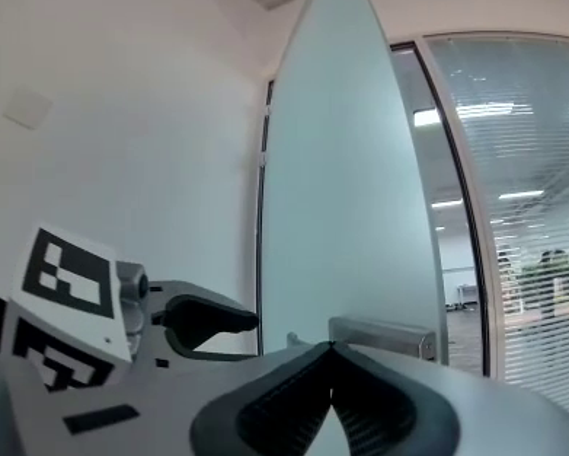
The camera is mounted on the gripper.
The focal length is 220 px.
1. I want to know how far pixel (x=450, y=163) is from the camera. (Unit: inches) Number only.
26
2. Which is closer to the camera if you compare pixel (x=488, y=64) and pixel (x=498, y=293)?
pixel (x=498, y=293)
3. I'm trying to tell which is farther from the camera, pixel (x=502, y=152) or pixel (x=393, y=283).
pixel (x=502, y=152)
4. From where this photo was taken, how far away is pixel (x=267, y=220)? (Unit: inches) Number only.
36
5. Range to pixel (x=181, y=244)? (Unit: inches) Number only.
29
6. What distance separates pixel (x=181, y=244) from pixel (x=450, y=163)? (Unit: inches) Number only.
40
